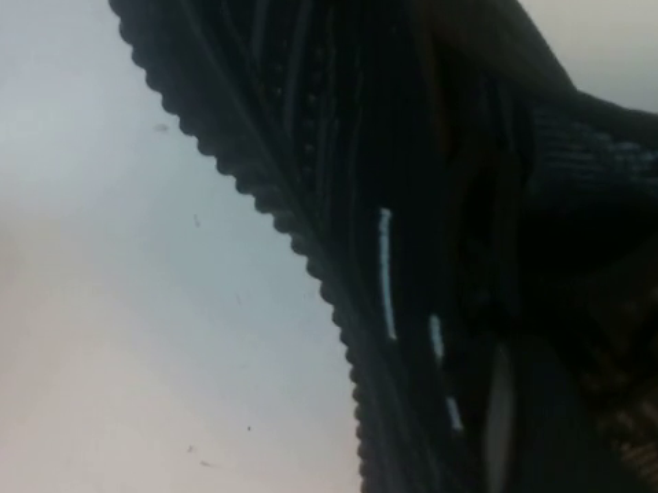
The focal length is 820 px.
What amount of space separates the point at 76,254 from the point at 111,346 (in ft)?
0.198

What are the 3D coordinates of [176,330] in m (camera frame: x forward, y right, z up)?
(0.434, -0.080, -0.044)

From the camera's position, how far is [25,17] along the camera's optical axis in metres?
0.540

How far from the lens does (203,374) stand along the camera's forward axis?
1.381 feet

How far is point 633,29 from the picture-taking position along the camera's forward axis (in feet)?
1.642

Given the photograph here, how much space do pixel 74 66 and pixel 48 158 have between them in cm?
6.8

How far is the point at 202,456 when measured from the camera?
400 millimetres

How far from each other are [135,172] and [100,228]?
0.038 meters

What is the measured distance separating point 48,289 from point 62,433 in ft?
0.270

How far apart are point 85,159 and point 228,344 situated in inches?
5.87

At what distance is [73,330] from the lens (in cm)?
44.9

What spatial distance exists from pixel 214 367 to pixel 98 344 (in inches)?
2.76

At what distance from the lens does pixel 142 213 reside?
46.3cm

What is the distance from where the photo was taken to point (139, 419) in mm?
418

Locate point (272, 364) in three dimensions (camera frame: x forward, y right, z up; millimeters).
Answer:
(420, -29, -60)

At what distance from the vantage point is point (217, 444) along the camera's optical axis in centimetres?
40.2

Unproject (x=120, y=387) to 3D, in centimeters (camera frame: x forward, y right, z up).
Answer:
(43.1, -10.9, -7.4)

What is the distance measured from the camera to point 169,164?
474 mm
